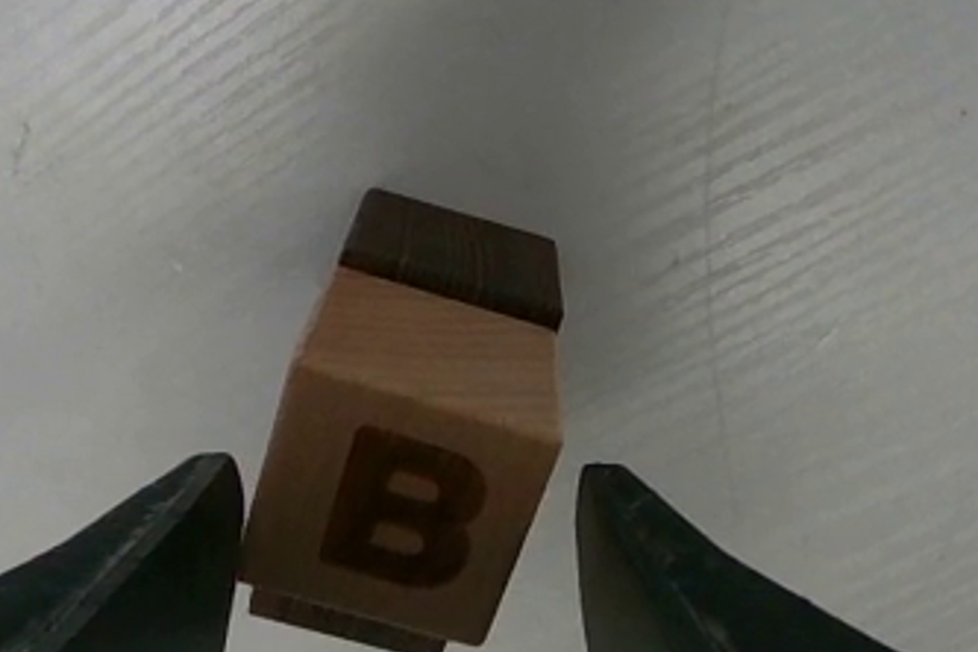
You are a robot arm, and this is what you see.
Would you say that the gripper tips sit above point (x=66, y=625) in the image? yes
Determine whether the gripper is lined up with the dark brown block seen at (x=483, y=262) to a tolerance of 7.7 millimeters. no
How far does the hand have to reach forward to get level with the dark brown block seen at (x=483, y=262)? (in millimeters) 24 millimeters
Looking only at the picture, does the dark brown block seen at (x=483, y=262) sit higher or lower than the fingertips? higher
